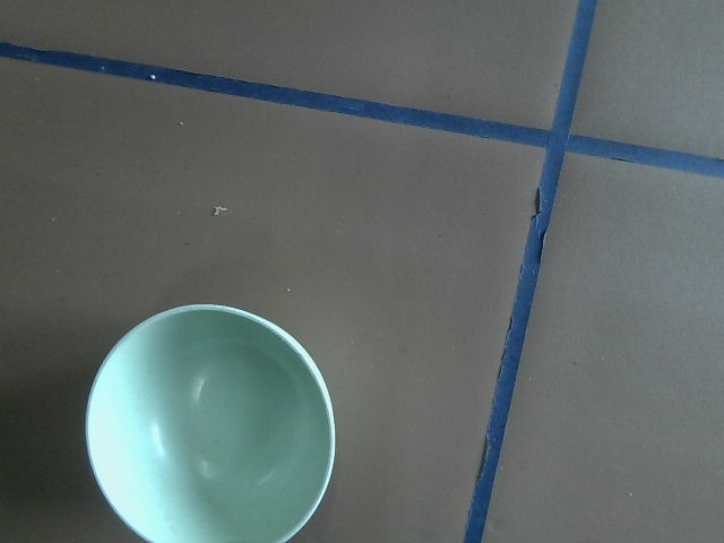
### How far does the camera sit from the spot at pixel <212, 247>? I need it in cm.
Roughly 32.4 cm

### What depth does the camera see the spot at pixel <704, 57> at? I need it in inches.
Roughly 11.4 in

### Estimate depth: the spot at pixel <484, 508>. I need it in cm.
Roughly 30.7 cm

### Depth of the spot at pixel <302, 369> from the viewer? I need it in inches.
Roughly 11.3 in

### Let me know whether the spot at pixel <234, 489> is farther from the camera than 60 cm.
No

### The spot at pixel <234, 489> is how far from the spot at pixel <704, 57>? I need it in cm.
Roughly 36.1 cm

